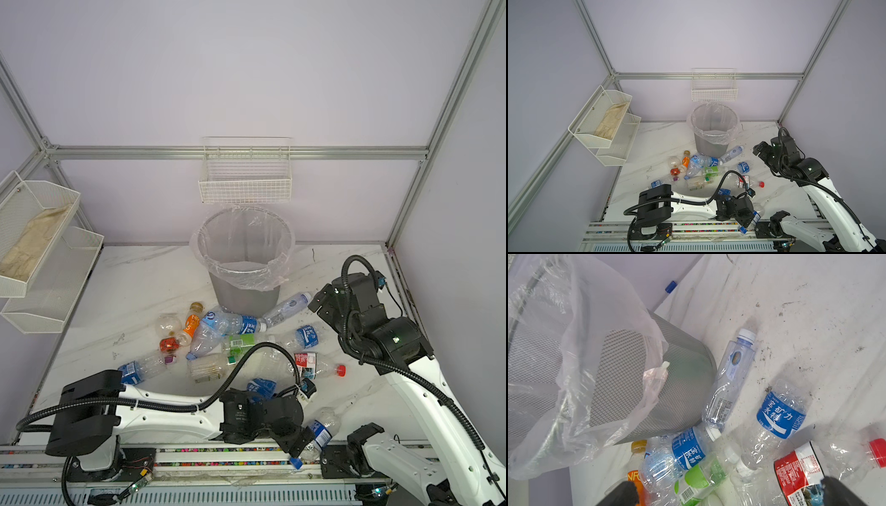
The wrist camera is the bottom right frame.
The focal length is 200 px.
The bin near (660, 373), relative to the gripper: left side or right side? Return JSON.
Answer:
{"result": "left"}
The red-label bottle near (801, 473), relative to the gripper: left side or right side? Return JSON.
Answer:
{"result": "right"}
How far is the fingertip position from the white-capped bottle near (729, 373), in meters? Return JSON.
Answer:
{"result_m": 0.290}
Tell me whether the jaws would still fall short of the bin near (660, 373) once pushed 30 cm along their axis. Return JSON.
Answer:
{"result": false}
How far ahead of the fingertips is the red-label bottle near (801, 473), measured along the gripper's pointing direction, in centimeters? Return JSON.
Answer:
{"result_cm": 13.7}
